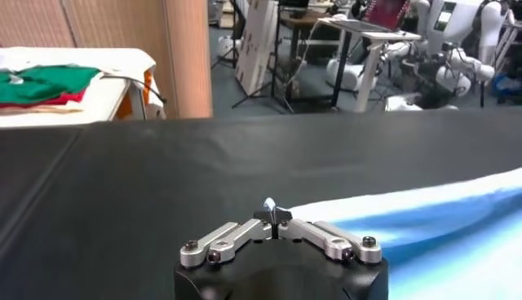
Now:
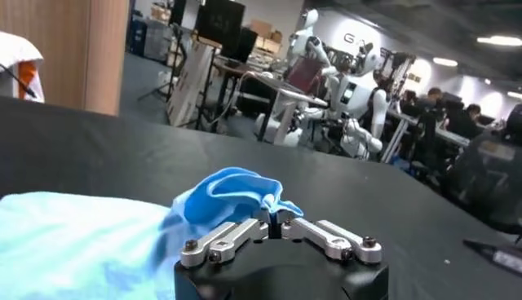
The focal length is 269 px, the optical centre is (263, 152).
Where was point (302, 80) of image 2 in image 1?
[385, 14]
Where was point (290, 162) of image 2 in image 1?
[431, 128]
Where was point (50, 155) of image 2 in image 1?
[247, 175]
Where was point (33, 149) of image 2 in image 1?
[232, 172]
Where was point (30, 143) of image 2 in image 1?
[227, 166]
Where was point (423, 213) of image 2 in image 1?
out of view
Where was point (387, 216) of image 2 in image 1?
out of view
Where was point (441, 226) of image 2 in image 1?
out of view
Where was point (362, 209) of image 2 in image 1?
out of view
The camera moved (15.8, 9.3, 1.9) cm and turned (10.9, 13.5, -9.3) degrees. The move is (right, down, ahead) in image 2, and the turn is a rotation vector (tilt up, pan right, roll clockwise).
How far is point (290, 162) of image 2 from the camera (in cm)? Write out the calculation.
In image 1: (431, 128)
Lens distortion: small
Without the rotation = (431, 128) rotated by (-10.9, -13.5, 9.3) degrees = (352, 199)
Parallax in x = 352 - 290 = 62 px
Pixels from centre = 352 - 263 = 89 px
Depth = (focal length · move right - pixels from centre · move ahead) / parallax = (269 · 15.8 - 89 · 1.9) / 62 = (4250.2 - 169.1) / 62 = 4081.1 / 62 = 65.8 cm
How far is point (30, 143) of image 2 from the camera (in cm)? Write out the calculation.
In image 1: (227, 166)
Lens distortion: small
Without the rotation = (227, 166) rotated by (-10.9, -13.5, 9.3) degrees = (151, 209)
Parallax in x = 151 - 30 = 121 px
Pixels from centre = 151 - 263 = -112 px
Depth = (focal length · move right - pixels from centre · move ahead) / parallax = (269 · 15.8 - (-112) · 1.9) / 121 = (4250.2 - (-212.8)) / 121 = 4463 / 121 = 36.9 cm
